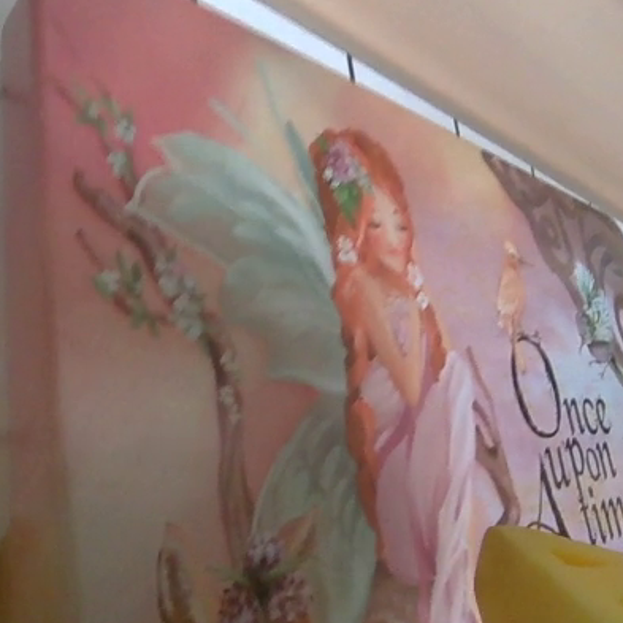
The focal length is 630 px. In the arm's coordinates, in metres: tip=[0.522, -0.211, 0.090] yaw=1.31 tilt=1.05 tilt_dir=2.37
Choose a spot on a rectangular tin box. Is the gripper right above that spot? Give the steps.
Rectangular tin box: pixel (238, 420)
Going straight down, the gripper lands at: (228, 555)
Offset right in the picture: about -0.004 m
Offset up in the picture: about 0.019 m
Picture right, in the arm's axes = (cos(yaw), sin(yaw)) = (cos(1.31), sin(1.31)) = (0.258, 0.966)
Picture up, in the arm's axes = (-sin(yaw), cos(yaw)) = (-0.966, 0.258)
Move = offset right * picture right + offset up * picture up = -0.004 * (0.258, 0.966) + 0.019 * (-0.966, 0.258) = (-0.019, 0.001) m
Target = tip + move = (0.522, -0.211) + (-0.019, 0.001) = (0.503, -0.210) m
Distance to move = sqrt((-0.019)^2 + 0.001^2) = 0.019 m
Lined up (within 0.02 m)? 0.019 < 0.02, so yes
